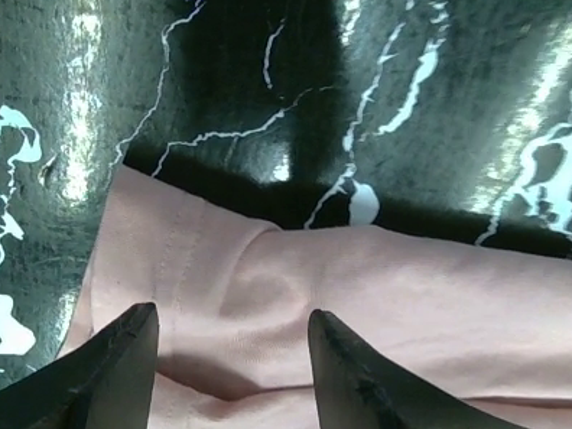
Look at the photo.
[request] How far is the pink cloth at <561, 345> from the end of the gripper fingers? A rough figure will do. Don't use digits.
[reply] eleven centimetres
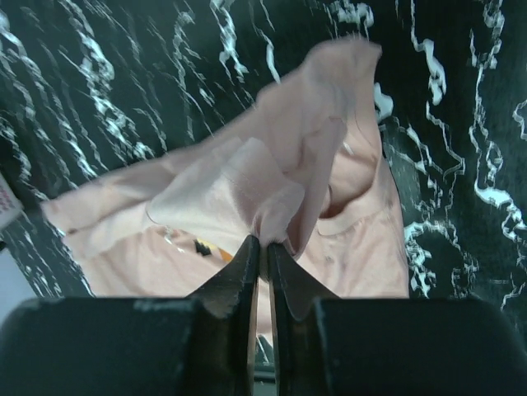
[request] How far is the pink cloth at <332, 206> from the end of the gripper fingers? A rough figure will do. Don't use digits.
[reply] twenty-three centimetres
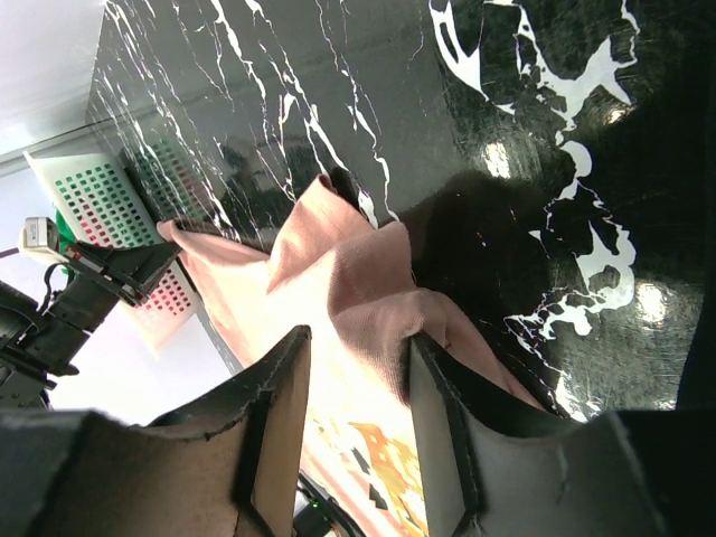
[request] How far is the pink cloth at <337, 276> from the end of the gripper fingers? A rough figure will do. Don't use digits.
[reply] three centimetres
